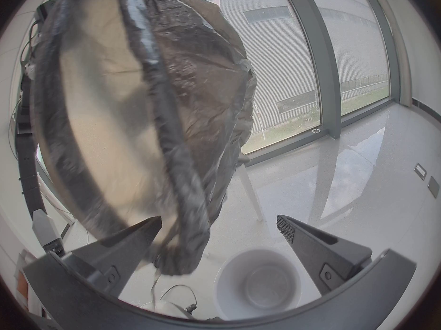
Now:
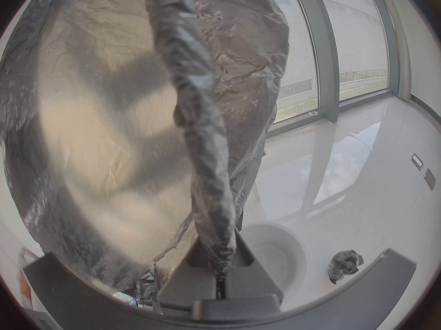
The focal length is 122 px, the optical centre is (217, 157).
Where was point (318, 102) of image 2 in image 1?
[320, 117]
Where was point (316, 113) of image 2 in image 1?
[319, 130]
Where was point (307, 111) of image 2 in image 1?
[310, 128]
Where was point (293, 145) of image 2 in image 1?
[297, 164]
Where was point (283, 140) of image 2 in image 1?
[286, 159]
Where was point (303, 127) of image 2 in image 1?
[307, 145]
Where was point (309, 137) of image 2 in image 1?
[312, 155]
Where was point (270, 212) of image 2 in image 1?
[272, 232]
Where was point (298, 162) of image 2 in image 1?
[301, 182]
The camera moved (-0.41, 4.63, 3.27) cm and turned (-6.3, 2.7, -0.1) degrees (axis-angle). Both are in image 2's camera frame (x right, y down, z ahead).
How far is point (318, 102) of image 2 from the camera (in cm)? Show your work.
In image 1: (320, 117)
Lens distortion: too large to triangulate
Depth ≈ 75.7 cm
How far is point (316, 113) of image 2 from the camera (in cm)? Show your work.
In image 1: (319, 130)
Lens distortion: too large to triangulate
Depth ≈ 75.3 cm
